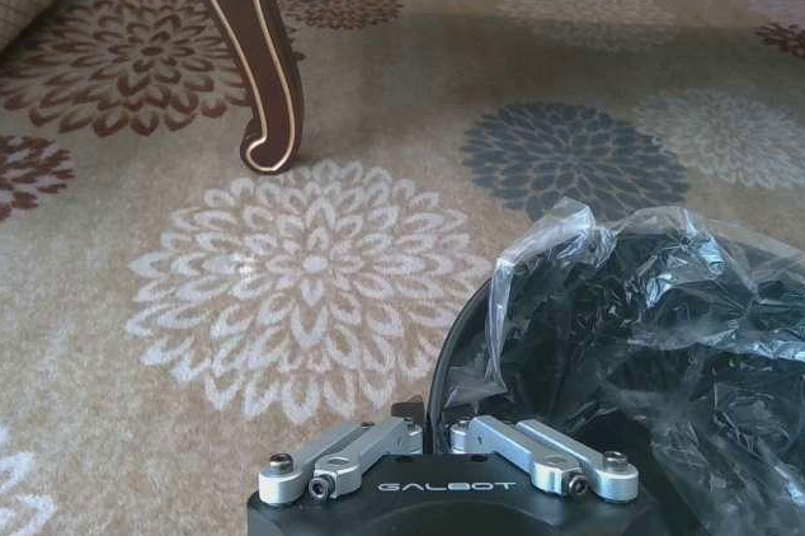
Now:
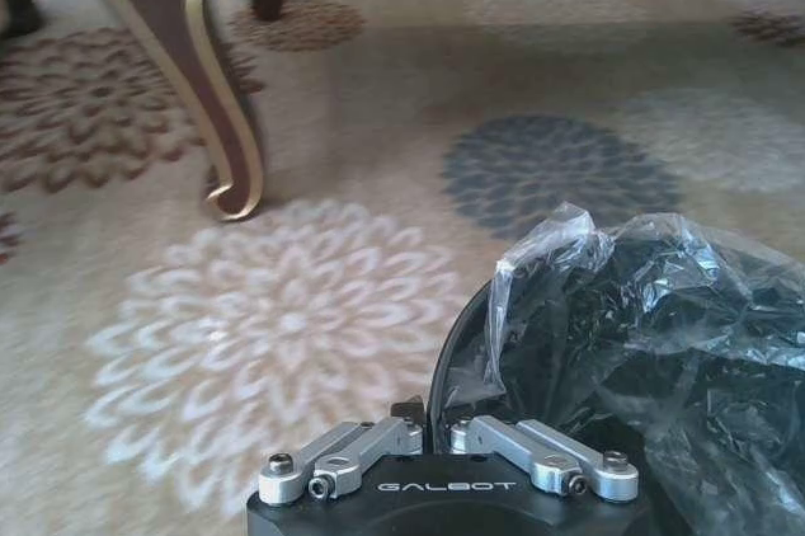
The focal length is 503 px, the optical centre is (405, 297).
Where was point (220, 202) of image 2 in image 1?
[256, 155]
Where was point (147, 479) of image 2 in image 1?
[178, 381]
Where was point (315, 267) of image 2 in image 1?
[339, 219]
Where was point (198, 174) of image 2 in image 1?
[236, 130]
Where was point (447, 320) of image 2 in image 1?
[457, 276]
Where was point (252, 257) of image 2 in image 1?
[282, 205]
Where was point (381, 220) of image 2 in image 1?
[403, 183]
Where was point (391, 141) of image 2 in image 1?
[418, 115]
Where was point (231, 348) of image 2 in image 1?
[258, 281]
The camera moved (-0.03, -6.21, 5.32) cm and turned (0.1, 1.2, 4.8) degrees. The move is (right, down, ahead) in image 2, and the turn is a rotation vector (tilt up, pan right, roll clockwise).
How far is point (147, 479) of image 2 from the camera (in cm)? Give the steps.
Same point in image 1: (178, 381)
Lens distortion: small
Without the rotation = (178, 381) rotated by (-0.1, -1.2, -4.8) degrees = (173, 402)
Shift in y = 402 - 479 = -77 px
Pixels from centre = 402 - 297 = 105 px
Depth = (focal length * move down - pixels from centre * move ahead) / shift = (503 * (-6.21) - 105 * 5.32) / (-77) = (-3123.63 - 558.6) / (-77) = -3682.23 / (-77) = 47.8 cm
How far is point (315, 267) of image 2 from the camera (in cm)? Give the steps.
Same point in image 1: (339, 219)
Lens distortion: small
Without the rotation = (339, 219) rotated by (-0.1, -1.2, -4.8) degrees = (322, 226)
Shift in y = 226 - 267 = -41 px
Pixels from centre = 226 - 297 = -71 px
Depth = (focal length * move down - pixels from centre * move ahead) / shift = (503 * (-6.21) - (-71) * 5.32) / (-41) = (-3123.63 - (-377.72)) / (-41) = -2745.91 / (-41) = 67.0 cm
